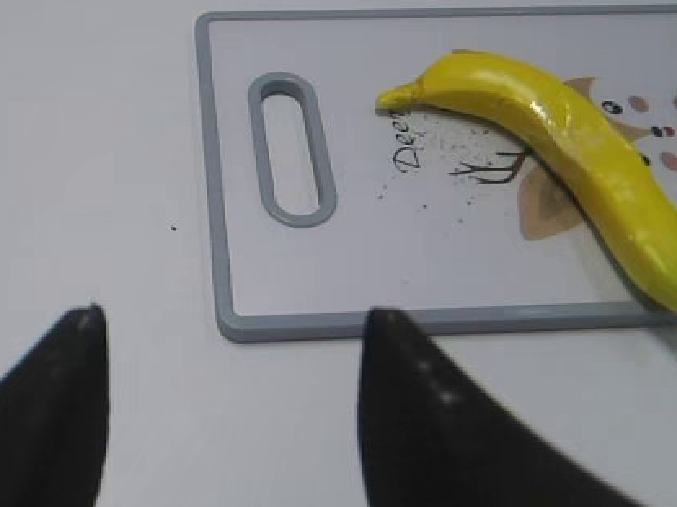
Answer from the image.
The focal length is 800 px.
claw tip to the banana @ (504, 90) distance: 37.0 centimeters
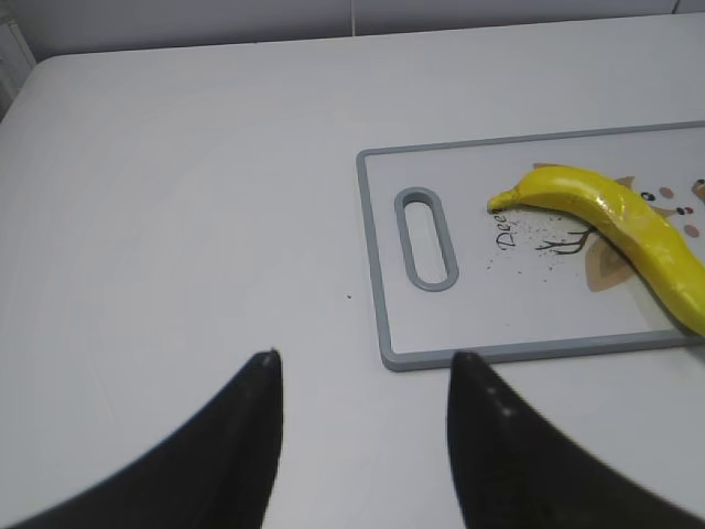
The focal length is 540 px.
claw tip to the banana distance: 35.0 centimeters
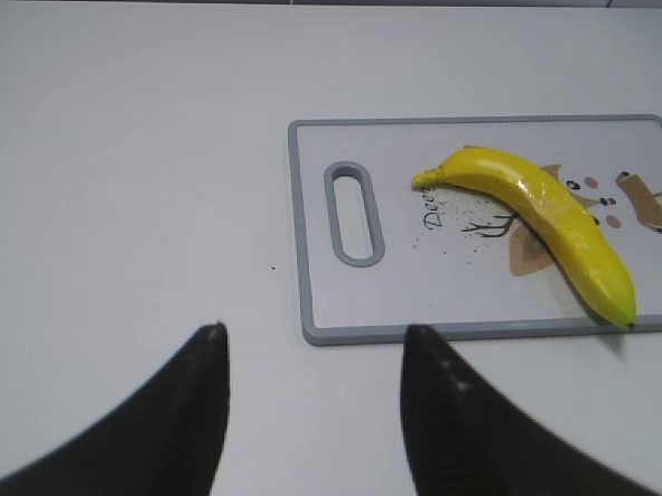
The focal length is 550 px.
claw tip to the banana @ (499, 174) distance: 37.0 centimeters
